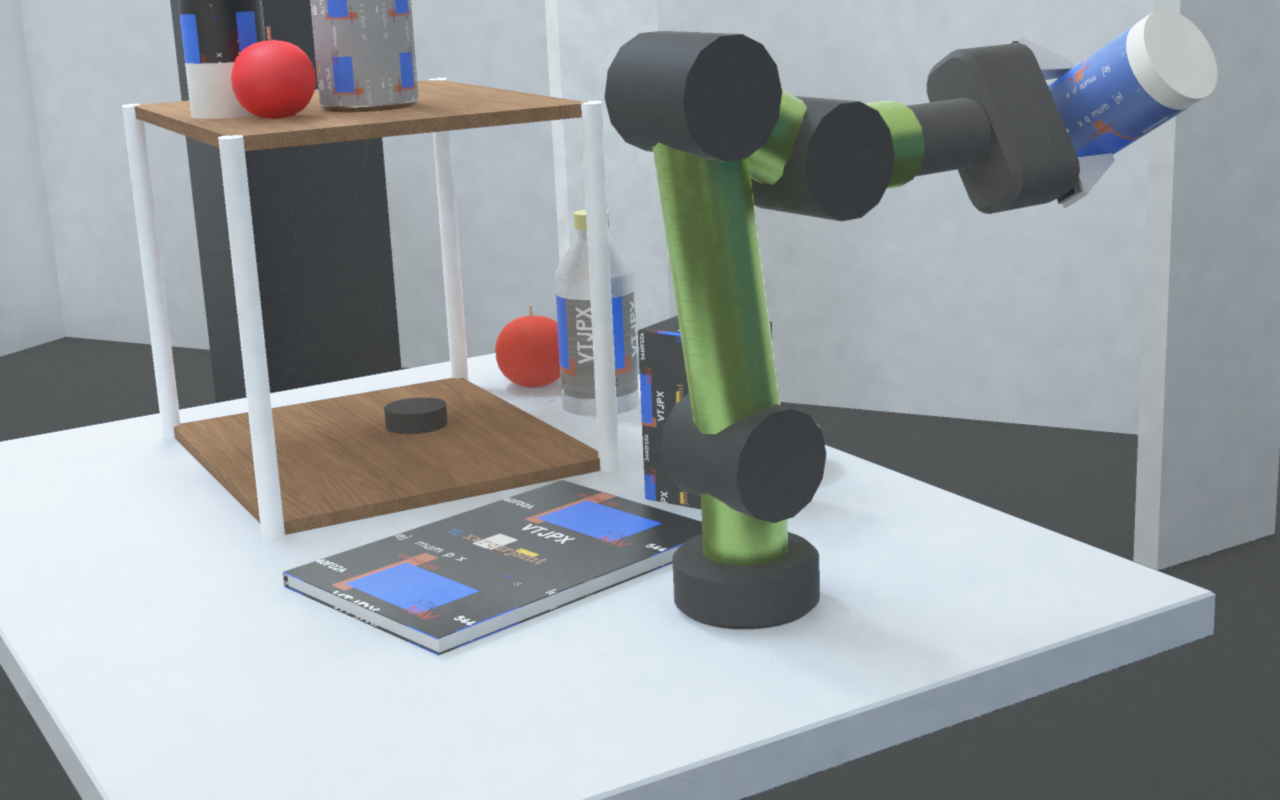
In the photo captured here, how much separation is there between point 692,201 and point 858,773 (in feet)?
5.43

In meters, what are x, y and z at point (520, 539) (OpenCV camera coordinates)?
(-0.081, 0.094, 1.150)

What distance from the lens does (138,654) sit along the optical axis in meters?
1.02

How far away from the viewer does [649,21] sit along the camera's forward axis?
2814 mm

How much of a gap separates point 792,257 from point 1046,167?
3.17 metres

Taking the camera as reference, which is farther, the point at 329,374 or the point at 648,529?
the point at 329,374

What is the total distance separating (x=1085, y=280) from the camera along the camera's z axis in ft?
12.85

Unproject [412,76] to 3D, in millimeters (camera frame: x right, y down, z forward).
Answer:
(-170, -242, 1273)

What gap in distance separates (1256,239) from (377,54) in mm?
2259

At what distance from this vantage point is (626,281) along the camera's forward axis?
4.781 ft

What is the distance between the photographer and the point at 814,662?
96.6 centimetres

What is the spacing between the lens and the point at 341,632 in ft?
3.40

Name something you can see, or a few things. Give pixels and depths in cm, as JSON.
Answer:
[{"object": "bottle", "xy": [580, 327], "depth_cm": 145.5}]

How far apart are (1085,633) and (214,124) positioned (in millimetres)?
693

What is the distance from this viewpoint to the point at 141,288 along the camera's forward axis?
5254 millimetres

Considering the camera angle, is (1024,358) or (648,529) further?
(1024,358)

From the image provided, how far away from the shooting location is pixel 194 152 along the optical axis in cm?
324.1

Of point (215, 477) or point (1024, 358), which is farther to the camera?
point (1024, 358)
